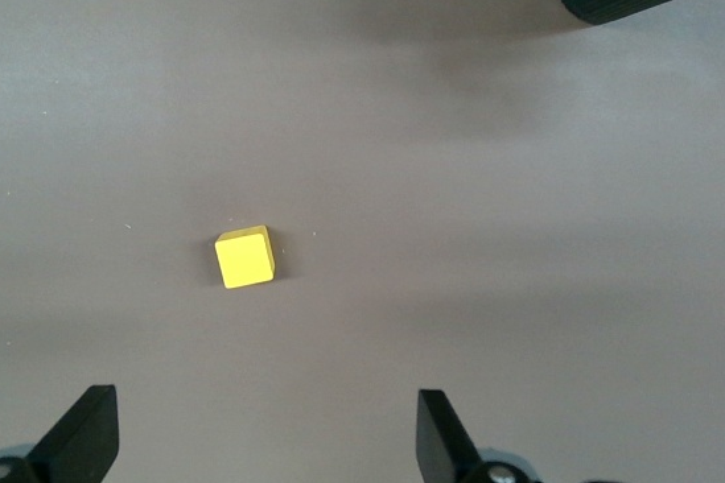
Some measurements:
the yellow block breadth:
5.2 centimetres
